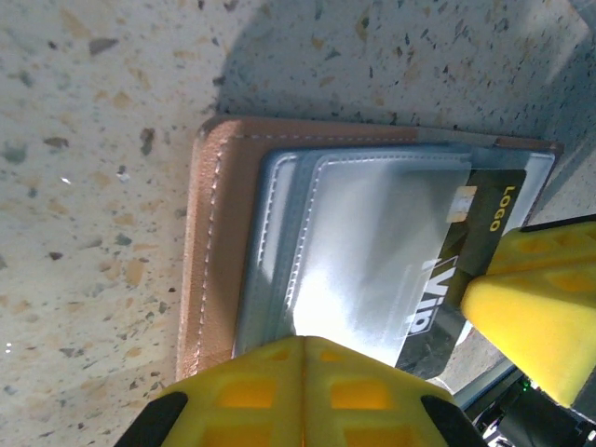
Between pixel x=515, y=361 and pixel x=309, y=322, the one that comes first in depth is pixel x=309, y=322.
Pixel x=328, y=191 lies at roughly 7cm from the camera.
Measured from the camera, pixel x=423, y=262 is 11cm away.
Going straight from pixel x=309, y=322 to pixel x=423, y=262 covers 4cm.
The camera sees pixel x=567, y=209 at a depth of 23cm.
